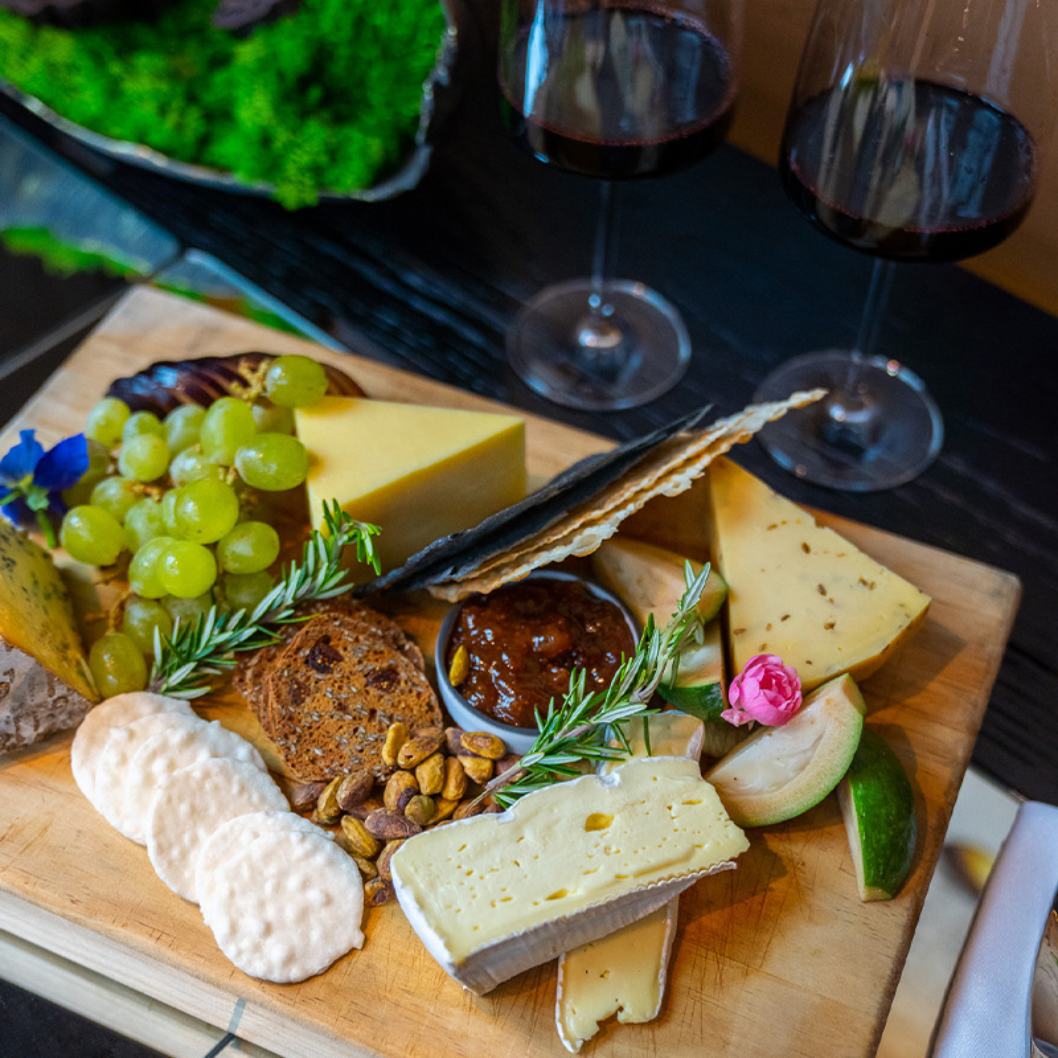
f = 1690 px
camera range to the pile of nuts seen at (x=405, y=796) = 18.6 in
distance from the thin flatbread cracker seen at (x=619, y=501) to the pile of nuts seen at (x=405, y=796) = 4.1 in
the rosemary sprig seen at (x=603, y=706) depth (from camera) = 18.1 in
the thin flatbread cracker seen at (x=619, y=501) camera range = 19.4 in
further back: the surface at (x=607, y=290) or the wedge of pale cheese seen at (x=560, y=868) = The surface at (x=607, y=290)
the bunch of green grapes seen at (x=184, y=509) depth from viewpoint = 19.5 in
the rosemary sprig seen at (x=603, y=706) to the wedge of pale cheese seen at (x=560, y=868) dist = 1.8 in
